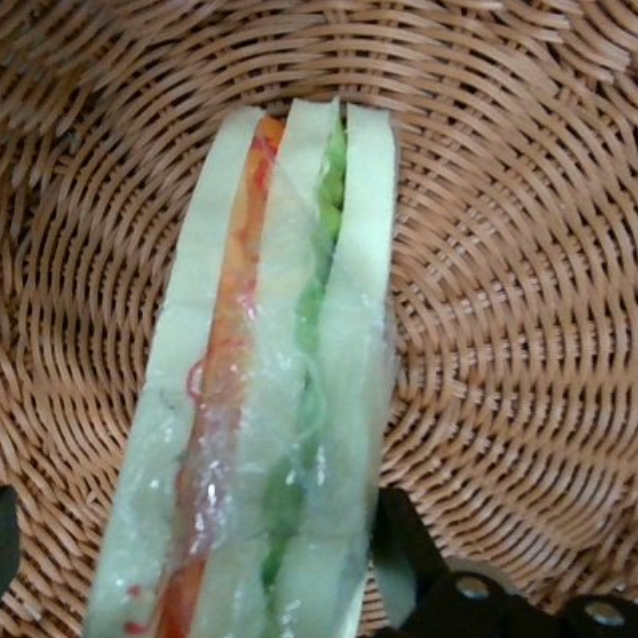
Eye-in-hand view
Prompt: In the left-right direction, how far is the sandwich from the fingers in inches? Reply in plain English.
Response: 0.7 inches to the right to line up with the sandwich.

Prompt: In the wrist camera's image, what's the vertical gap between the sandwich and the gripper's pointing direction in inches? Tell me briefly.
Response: About 1.3 inches up.

